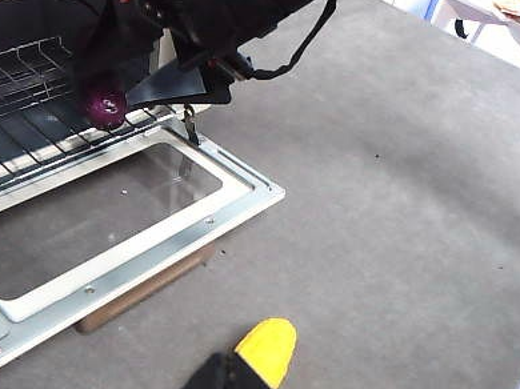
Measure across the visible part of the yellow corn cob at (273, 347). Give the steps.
Physical size ≈ 3.7 cm
Edges: (253, 327), (290, 364)
Apparent size = √((290 − 253)² + (364 − 327)²) = 52 px
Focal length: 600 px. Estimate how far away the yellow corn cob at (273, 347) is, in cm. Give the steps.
Distance from the camera = focal length × physical size / apparent size = 600 × 3.7 / 52 = 42.7 cm
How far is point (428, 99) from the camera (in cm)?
78.5
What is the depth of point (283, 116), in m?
0.710
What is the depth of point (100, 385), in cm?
43.4
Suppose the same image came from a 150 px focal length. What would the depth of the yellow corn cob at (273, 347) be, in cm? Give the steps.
Distance from the camera = focal length × physical size / apparent size = 150 × 3.7 / 52 = 10.7 cm
